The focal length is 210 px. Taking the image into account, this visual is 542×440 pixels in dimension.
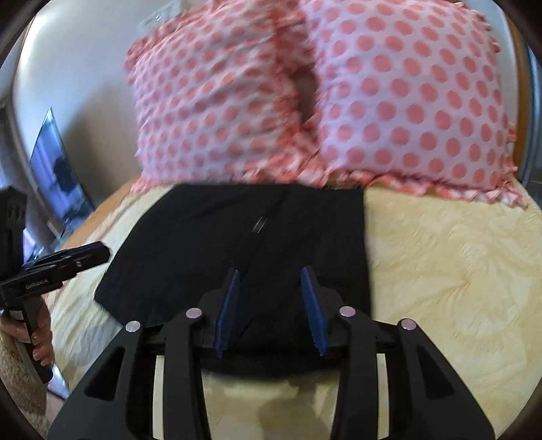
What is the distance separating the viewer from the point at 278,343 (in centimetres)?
12.9

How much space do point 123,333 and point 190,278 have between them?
14.2 centimetres

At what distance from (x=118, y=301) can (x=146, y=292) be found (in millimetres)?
48

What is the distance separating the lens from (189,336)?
6.2 cm

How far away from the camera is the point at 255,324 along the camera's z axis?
0.141m

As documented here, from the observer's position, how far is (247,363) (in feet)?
0.419

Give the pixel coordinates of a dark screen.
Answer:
(57,176)

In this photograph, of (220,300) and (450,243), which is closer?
(220,300)

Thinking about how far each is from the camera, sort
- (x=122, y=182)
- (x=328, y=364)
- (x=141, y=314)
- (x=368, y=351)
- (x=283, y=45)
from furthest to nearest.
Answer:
(x=122, y=182) → (x=283, y=45) → (x=141, y=314) → (x=328, y=364) → (x=368, y=351)

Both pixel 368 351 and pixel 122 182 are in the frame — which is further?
pixel 122 182

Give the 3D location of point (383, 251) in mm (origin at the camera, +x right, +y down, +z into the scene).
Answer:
(121, 33, 200)

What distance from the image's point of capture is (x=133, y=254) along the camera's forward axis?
0.246 metres

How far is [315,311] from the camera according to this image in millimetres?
81

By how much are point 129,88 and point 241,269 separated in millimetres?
708

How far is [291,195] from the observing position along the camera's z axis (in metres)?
0.257

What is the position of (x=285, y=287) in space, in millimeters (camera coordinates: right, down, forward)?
(12, 54, 163)

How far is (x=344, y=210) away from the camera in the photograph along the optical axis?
209mm

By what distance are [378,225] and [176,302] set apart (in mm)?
240
